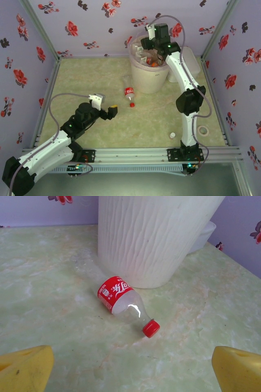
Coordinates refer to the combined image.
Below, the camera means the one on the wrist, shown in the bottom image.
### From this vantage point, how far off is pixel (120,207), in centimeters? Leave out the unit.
26.8

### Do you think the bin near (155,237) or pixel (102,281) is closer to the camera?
bin near (155,237)

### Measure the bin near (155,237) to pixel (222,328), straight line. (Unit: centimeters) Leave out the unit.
26.0

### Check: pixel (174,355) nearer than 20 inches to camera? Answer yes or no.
yes

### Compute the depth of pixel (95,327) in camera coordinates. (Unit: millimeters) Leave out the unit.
298

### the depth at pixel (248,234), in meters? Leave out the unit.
0.639

